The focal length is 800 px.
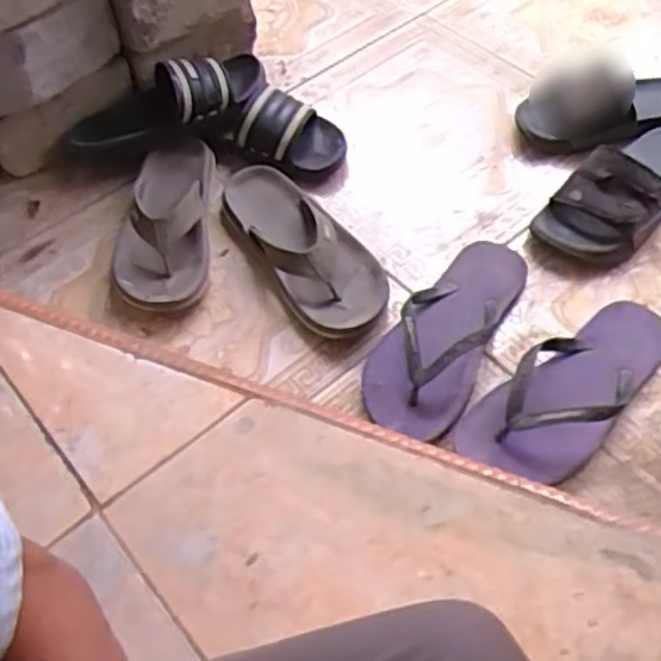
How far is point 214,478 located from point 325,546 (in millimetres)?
116

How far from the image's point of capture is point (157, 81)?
41.22 inches

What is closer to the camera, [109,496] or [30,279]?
[109,496]

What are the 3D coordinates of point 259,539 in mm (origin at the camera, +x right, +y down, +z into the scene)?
(-58, 172, 671)

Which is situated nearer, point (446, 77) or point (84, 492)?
point (84, 492)

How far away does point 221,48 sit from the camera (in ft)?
3.574

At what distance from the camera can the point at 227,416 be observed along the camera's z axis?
2.416 feet

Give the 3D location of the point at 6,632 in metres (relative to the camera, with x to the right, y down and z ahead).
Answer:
(-0.151, 0.140, 0.381)

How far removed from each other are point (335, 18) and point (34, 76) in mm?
497

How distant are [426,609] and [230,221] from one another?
61.6 cm

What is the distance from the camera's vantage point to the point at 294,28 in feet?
4.041

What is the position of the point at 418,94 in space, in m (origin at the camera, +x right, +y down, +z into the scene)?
(0.125, -0.337, 1.126)

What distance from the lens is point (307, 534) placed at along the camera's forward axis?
67.1 cm

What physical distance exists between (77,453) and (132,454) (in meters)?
0.051

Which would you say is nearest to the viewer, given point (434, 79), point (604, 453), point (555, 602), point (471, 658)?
point (471, 658)

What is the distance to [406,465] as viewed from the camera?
702mm

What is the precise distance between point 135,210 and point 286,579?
18.87 inches

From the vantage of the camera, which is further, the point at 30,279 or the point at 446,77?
the point at 446,77

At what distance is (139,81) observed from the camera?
1.054m

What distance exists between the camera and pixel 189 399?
74.5 centimetres

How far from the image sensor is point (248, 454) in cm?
71.7

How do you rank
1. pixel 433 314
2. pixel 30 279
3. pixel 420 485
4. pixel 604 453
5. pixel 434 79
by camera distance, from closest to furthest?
1. pixel 420 485
2. pixel 604 453
3. pixel 433 314
4. pixel 30 279
5. pixel 434 79

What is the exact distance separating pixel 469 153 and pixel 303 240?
0.928ft
